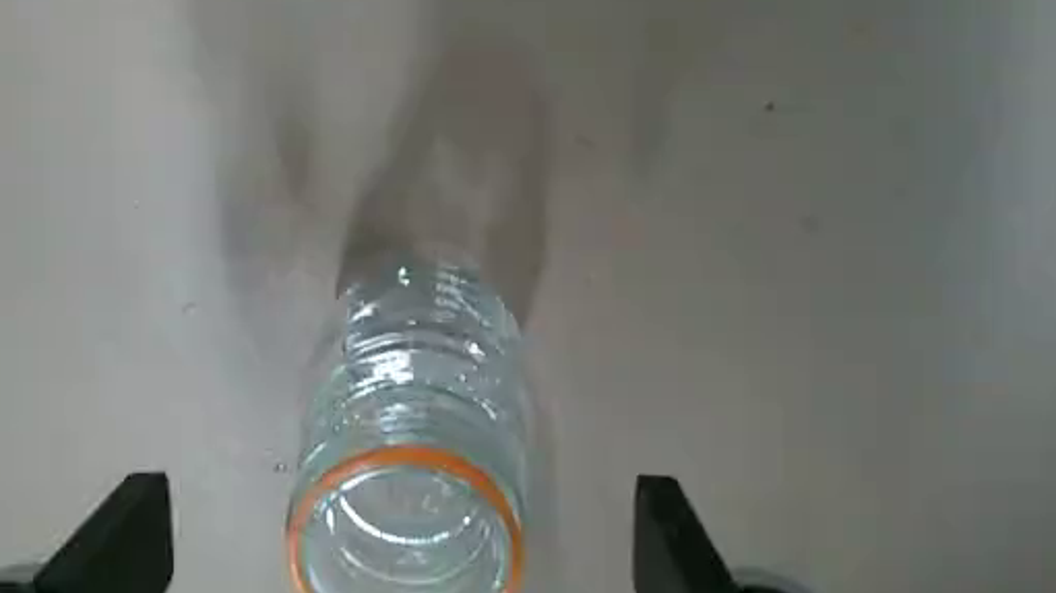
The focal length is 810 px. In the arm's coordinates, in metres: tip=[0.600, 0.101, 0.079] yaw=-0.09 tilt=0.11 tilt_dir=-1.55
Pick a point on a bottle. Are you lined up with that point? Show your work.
Bottle: at (408, 505)
Going straight down, the gripper lands at: (407, 488)
Offset right in the image: about 0.000 m
Offset up in the image: about -0.002 m
Image right, in the arm's axes = (cos(yaw), sin(yaw)) = (cos(-0.09), sin(-0.09)) = (0.996, -0.090)
Image up, in the arm's axes = (-sin(yaw), cos(yaw)) = (0.090, 0.996)
Move = offset right * image right + offset up * image up = 0.000 * (0.996, -0.090) + (-0.002) * (0.090, 0.996) = (0.000, -0.002) m
Target = tip + move = (0.600, 0.101) + (0.000, -0.002) = (0.600, 0.099) m
Distance to move = sqrt(0.000^2 + (-0.002)^2) = 0.002 m
Lined up (within 0.02 m)? 0.002 < 0.02, so yes
